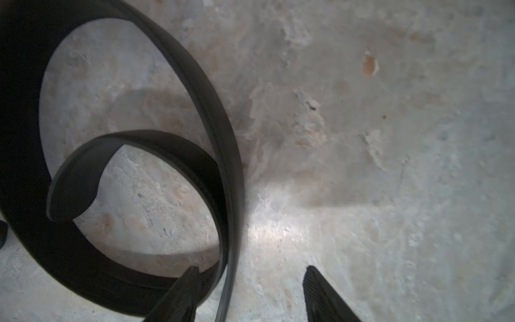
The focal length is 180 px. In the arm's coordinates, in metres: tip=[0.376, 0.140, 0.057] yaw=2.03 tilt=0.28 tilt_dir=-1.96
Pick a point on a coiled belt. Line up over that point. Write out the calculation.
Coiled belt: pixel (36, 22)
Where the gripper would land: (263, 224)
Offset right in the image ~ -0.147 m
Offset up in the image ~ 0.127 m
Image right, in the arm's axes = (cos(yaw), sin(yaw)) = (cos(2.03), sin(2.03)) = (-0.443, 0.896)
Image up, in the arm's axes = (-sin(yaw), cos(yaw)) = (-0.896, -0.443)
Move = offset right * image right + offset up * image up = -0.147 * (-0.443, 0.896) + 0.127 * (-0.896, -0.443) = (-0.049, -0.188) m
New position = tip + move = (0.376, 0.140) + (-0.049, -0.188) = (0.327, -0.048) m
Length of the move = sqrt((-0.049)**2 + (-0.188)**2) = 0.194 m
Lined up before moving (within 0.02 m)? 0.194 >= 0.02, so no
